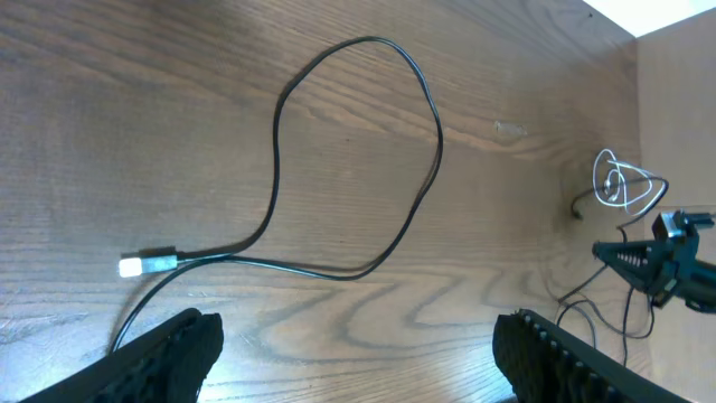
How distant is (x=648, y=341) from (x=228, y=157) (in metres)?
0.991

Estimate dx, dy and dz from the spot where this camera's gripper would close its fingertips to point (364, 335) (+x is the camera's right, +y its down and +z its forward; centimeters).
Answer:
(0.5, 11.5, 31.0)

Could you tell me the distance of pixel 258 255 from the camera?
346mm

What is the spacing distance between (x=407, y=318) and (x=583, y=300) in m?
0.427

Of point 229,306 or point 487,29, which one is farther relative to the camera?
point 487,29

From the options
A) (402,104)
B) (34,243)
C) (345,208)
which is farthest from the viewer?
(402,104)

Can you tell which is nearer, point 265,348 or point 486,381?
point 265,348

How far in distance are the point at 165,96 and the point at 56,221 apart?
0.126 m

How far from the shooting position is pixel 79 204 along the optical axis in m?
0.273

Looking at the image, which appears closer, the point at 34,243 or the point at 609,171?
the point at 34,243

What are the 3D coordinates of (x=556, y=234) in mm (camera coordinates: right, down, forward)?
(341, 57, 629)

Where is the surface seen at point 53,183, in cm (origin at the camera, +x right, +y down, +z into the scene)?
(-22.7, -1.4, 26.5)

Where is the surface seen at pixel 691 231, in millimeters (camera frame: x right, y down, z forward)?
(443, 39, 480)

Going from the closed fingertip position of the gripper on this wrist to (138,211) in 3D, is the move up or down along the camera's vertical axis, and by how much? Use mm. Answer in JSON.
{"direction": "up", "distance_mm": 26}

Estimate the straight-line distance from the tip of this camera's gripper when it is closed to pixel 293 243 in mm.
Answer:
278

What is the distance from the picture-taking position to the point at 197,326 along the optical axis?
9.4 centimetres

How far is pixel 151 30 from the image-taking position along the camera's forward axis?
0.305m

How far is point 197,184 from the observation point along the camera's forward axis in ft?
1.045

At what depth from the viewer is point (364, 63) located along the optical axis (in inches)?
16.66

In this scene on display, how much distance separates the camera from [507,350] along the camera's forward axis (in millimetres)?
102

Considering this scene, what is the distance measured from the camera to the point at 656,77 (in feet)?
2.728

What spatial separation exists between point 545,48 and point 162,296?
694mm

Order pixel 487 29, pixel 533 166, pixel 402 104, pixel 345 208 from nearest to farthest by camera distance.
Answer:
pixel 345 208 → pixel 402 104 → pixel 487 29 → pixel 533 166

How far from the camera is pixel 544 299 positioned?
0.600m

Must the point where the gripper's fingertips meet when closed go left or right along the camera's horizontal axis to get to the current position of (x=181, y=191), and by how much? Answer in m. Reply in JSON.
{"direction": "left", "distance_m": 0.153}

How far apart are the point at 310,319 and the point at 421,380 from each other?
0.583 ft

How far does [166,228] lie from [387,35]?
1.088 ft
